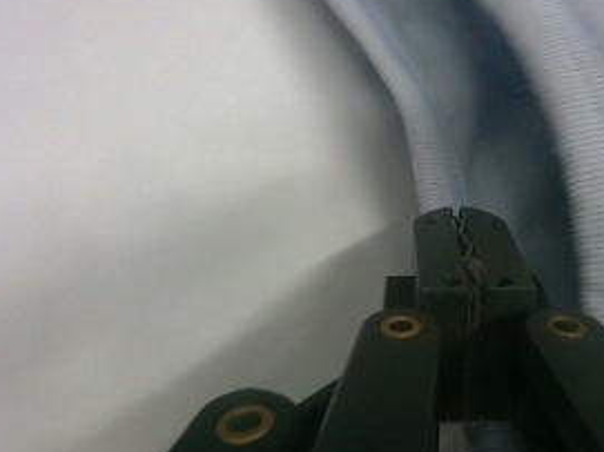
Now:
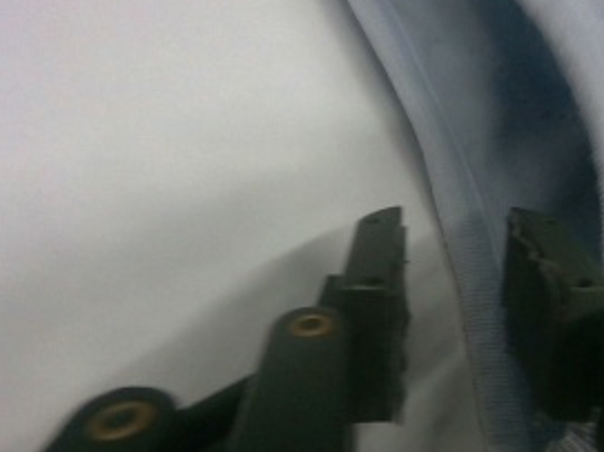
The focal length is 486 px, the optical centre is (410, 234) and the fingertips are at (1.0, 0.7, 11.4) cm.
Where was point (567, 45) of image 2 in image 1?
[523, 36]
